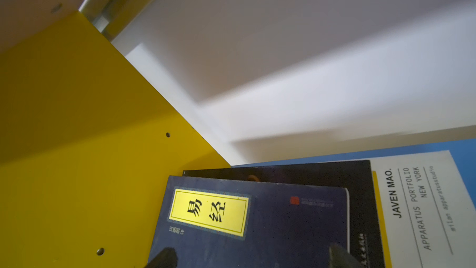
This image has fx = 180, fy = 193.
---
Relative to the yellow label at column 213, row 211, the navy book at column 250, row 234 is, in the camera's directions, 1.4 inches right, 0.4 inches down and 1.0 inches back.
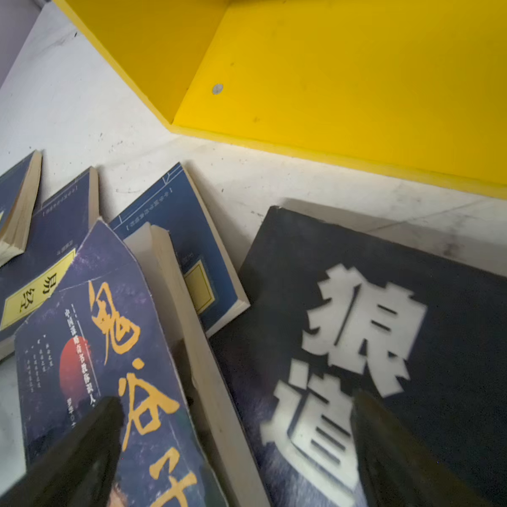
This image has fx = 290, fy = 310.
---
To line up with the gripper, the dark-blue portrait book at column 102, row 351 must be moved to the right in this image.
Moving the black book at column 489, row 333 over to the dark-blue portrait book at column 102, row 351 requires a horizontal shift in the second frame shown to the left.
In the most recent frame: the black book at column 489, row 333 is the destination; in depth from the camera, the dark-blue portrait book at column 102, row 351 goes closer
